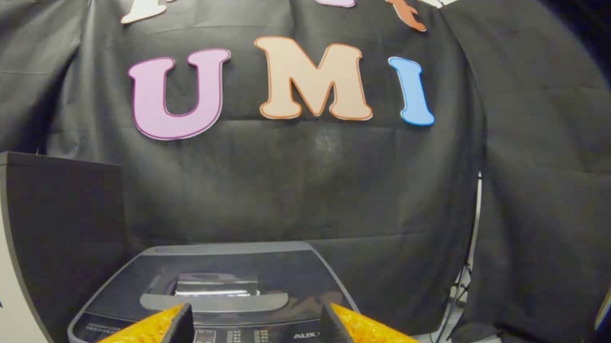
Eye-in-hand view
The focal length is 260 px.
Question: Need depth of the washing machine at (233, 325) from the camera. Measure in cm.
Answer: 24.6 cm

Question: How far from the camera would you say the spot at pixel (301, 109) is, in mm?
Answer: 710 mm

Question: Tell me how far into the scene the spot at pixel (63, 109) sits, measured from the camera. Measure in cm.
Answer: 55.3 cm

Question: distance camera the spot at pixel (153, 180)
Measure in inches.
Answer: 25.4 in

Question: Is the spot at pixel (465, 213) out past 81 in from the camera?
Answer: No

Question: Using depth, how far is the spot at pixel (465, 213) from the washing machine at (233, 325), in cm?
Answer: 95.9 cm

